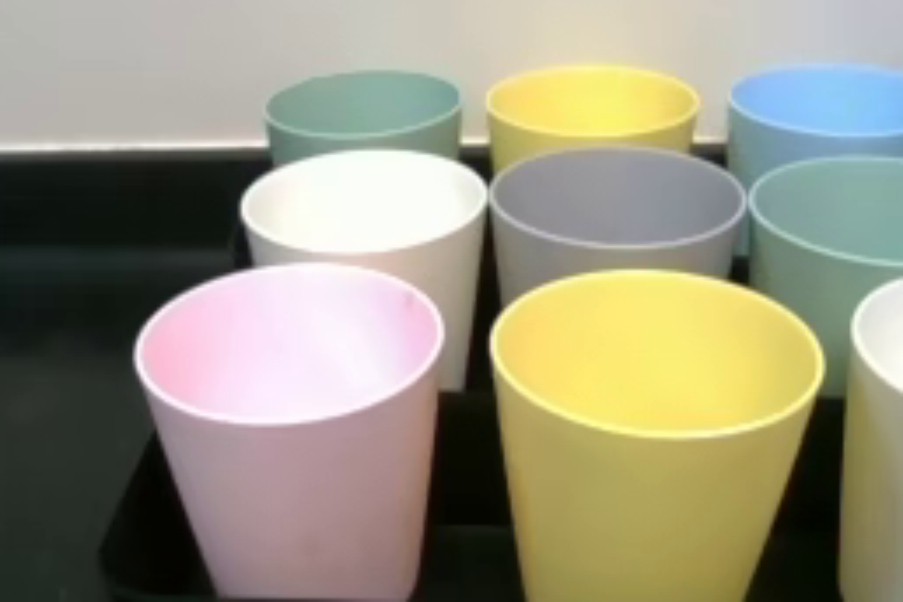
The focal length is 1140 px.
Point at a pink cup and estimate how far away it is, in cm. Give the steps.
Pixel: (281, 358)
Endpoints: (283, 598), (292, 269)
Apparent size = √((292 - 283)² + (598 - 269)²) = 329 px
Actual size ≈ 8.4 cm
Depth = focal length × actual size / apparent size = 1140 × 8.4 / 329 = 29.1 cm
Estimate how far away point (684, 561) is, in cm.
25.3
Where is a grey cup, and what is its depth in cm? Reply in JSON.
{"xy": [600, 208], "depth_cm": 36.2}
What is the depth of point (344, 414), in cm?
24.7
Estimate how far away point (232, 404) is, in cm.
29.9
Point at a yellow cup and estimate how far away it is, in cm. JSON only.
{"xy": [656, 362], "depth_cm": 29.3}
